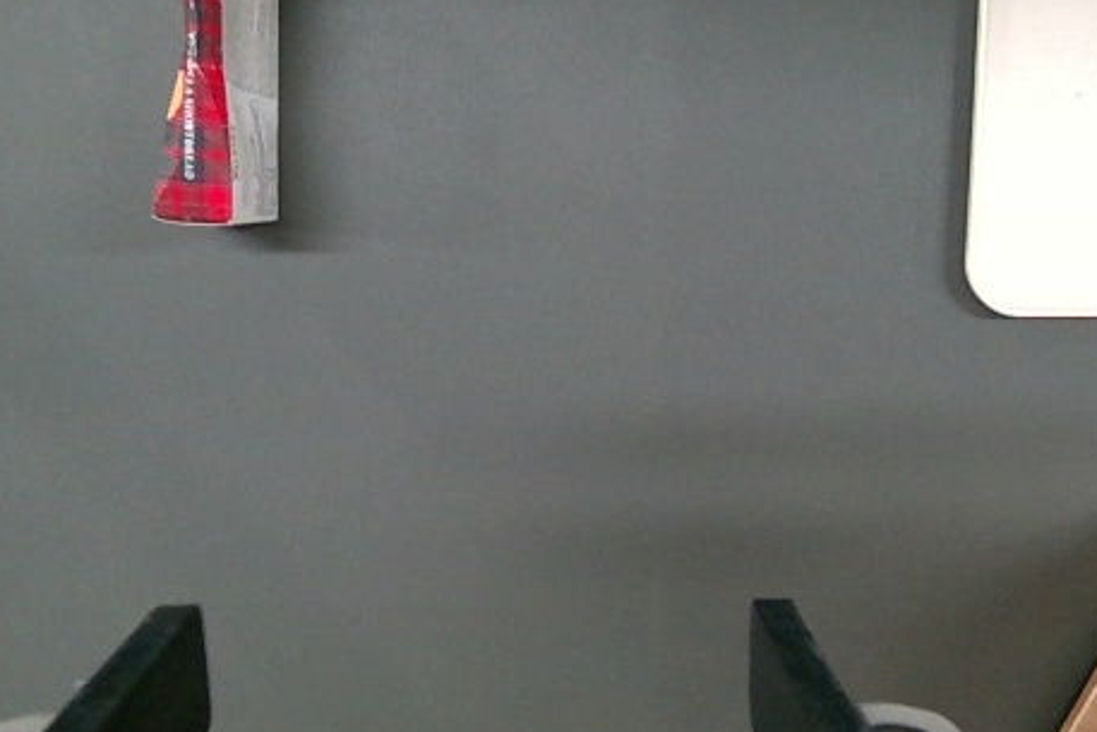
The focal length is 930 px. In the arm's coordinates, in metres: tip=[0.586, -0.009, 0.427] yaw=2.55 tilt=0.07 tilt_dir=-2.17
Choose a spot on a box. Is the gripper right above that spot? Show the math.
Box: pixel (212, 6)
Where the gripper would land: (516, 332)
Gap right in the image ≈ -0.146 m
Gap up in the image ≈ 0.178 m
Image right, in the arm's axes = (cos(yaw), sin(yaw)) = (cos(2.55), sin(2.55)) = (-0.830, 0.558)
Image up, in the arm's axes = (-sin(yaw), cos(yaw)) = (-0.558, -0.830)
Move = gap right · image right + gap up · image up = -0.146 · (-0.830, 0.558) + 0.178 · (-0.558, -0.830) = (0.022, -0.229) m
Goal = tip + move = (0.586, -0.009) + (0.022, -0.229) = (0.608, -0.238) m
Length of the move = √(0.022² + (-0.229)²) = 0.230 m
Lined up (within 0.02 m)? 0.230 ≥ 0.02, so no
